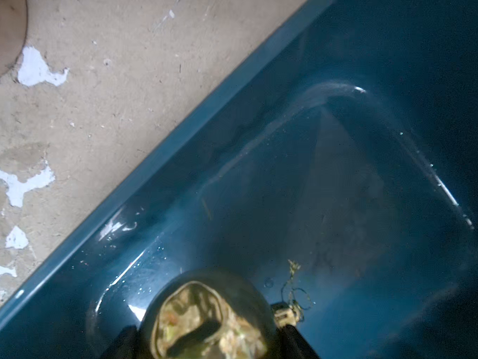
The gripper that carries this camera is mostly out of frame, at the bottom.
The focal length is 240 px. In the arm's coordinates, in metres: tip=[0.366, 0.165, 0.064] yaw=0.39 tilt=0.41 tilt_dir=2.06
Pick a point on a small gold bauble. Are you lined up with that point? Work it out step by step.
Small gold bauble: pixel (208, 357)
Going straight down, the gripper lands at: (208, 341)
Gap right in the image ~ 0.001 m
Gap up in the image ~ 0.007 m, ignoring height (the point only appears below the landing spot because of the viewpoint)
Image right, in the arm's axes = (cos(yaw), sin(yaw)) = (cos(0.39), sin(0.39)) = (0.925, 0.380)
Image up, in the arm's axes = (-sin(yaw), cos(yaw)) = (-0.380, 0.925)
Move = gap right * image right + gap up * image up = 0.001 * (0.925, 0.380) + 0.007 * (-0.380, 0.925) = (-0.002, 0.007) m
Goal = tip + move = (0.366, 0.165) + (-0.002, 0.007) = (0.364, 0.172) m
Length of the move = sqrt((-0.002)**2 + 0.007**2) = 0.007 m
Lined up (within 0.02 m)? 0.007 < 0.02, so yes
